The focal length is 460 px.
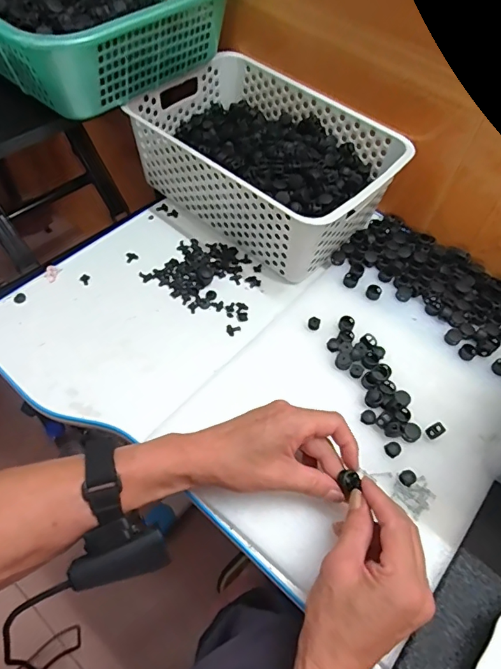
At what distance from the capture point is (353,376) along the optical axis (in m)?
0.480

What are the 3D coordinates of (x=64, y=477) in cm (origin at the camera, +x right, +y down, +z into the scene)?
(-13.7, 10.5, 34.2)

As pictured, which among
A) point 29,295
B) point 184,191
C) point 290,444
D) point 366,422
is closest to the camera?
point 290,444

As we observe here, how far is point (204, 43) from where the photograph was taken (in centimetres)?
56.9

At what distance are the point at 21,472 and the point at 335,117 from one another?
53.5cm

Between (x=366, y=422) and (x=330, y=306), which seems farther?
(x=330, y=306)

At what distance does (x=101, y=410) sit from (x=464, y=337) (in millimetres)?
392

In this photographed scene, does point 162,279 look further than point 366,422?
Yes

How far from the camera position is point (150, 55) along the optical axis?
51.7 cm

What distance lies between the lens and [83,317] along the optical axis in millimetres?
510

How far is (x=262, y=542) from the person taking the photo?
39.4 centimetres

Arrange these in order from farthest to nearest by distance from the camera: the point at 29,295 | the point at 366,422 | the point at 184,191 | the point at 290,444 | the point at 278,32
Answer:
the point at 278,32
the point at 184,191
the point at 29,295
the point at 366,422
the point at 290,444

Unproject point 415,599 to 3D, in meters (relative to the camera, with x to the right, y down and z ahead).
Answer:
(0.108, 0.172, 0.302)

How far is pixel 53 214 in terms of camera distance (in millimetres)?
1272

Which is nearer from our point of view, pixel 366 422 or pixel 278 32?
pixel 366 422

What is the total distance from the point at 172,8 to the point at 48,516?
50.6 cm

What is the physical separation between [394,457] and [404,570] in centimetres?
14.0

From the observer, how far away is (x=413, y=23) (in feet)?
2.091

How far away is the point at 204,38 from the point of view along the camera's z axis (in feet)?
1.850

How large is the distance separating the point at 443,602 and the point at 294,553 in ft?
0.395

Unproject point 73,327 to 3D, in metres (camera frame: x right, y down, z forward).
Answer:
(-0.191, -0.007, 0.502)

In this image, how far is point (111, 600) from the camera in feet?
3.504

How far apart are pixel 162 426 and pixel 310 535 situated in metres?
0.164
